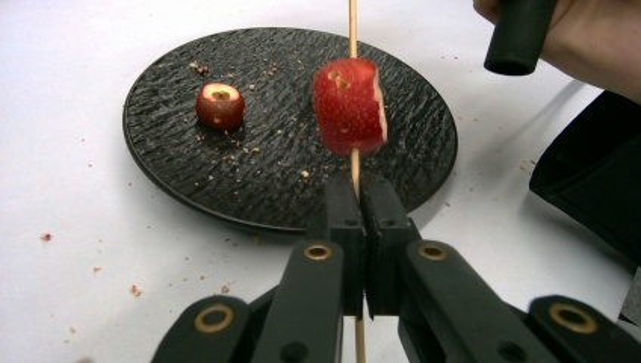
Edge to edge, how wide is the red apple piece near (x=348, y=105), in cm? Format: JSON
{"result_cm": 2.3}
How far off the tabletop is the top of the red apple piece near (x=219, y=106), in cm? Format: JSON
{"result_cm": 2.9}
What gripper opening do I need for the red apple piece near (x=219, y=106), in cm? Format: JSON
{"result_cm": 2.8}
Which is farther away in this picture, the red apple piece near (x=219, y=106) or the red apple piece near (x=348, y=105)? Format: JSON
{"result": "red apple piece near (x=219, y=106)"}
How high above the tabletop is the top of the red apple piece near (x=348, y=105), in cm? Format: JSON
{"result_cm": 9.3}
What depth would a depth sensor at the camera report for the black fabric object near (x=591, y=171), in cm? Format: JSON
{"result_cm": 16.7}
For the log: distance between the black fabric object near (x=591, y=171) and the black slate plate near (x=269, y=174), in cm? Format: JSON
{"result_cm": 16.8}
